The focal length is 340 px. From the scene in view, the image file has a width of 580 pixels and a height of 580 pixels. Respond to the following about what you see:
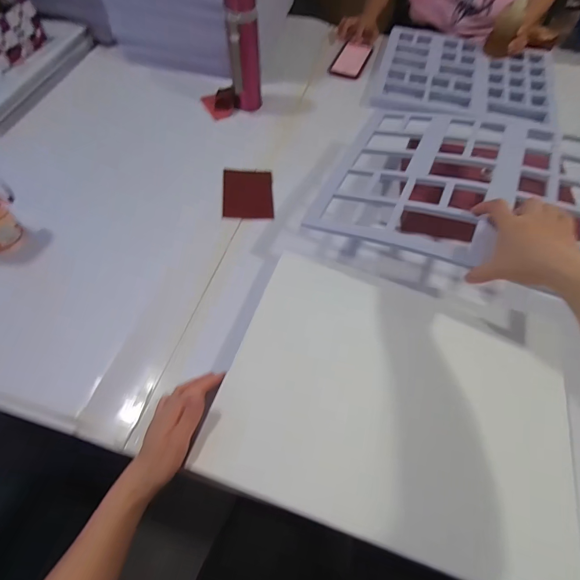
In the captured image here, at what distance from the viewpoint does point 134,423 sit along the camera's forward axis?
0.450 metres

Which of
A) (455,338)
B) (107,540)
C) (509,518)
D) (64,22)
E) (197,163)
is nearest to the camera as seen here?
(107,540)

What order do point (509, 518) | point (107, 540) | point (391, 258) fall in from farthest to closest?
point (391, 258), point (509, 518), point (107, 540)

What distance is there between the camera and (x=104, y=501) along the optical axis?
36.0 centimetres

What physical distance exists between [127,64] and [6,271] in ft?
2.150

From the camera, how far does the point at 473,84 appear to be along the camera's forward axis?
0.884 metres

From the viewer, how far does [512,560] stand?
0.361m

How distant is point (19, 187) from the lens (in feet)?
1.897

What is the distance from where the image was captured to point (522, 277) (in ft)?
1.248

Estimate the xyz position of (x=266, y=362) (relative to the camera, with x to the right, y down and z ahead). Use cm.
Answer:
(-3.1, 9.9, 47.0)

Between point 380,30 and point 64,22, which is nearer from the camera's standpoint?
point 64,22

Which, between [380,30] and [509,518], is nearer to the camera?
[509,518]

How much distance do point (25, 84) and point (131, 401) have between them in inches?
35.47

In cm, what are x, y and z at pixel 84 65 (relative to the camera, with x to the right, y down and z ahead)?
(-56.3, -61.3, 94.2)

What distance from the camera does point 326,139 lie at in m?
0.804

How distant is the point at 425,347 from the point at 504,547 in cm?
23.0

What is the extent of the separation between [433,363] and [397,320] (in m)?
0.076

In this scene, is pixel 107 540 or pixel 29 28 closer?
pixel 107 540

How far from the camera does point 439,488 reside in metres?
0.400

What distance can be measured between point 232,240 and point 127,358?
275 millimetres

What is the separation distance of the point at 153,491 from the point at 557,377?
0.519m

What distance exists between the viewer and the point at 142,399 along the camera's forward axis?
0.461 metres

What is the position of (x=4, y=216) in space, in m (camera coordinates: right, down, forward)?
(-0.494, -0.126, 0.596)
